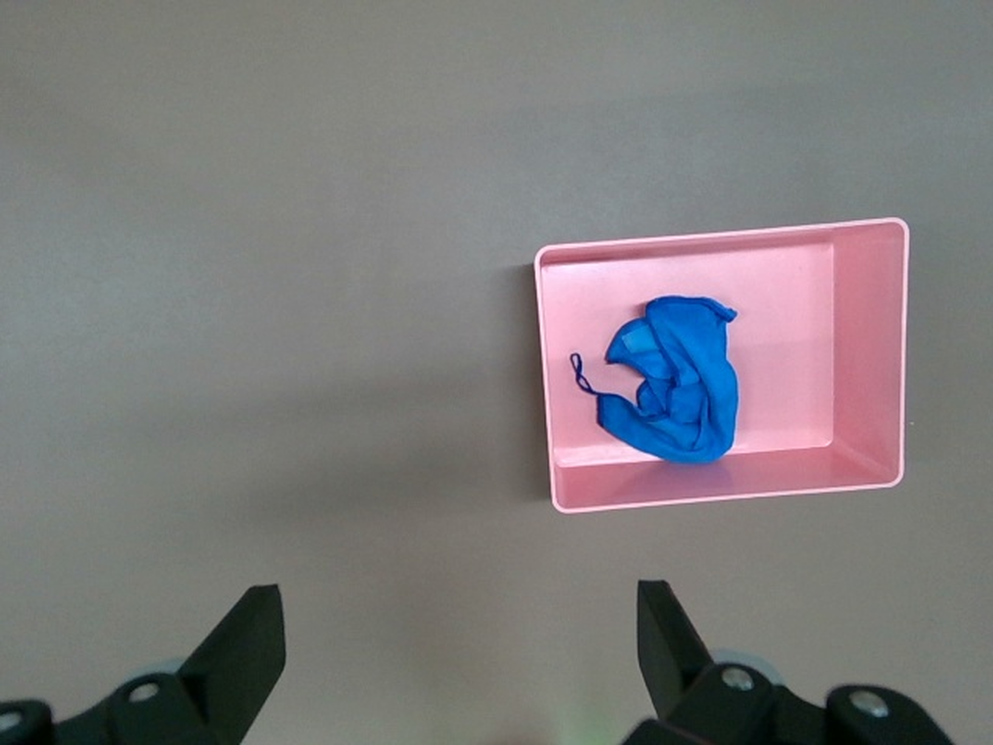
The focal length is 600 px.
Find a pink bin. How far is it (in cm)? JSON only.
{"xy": [815, 294], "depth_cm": 61.6}
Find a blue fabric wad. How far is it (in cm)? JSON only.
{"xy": [680, 419], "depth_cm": 61.7}
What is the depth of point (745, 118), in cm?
59.1
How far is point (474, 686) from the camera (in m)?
0.696
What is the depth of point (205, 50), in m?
0.587
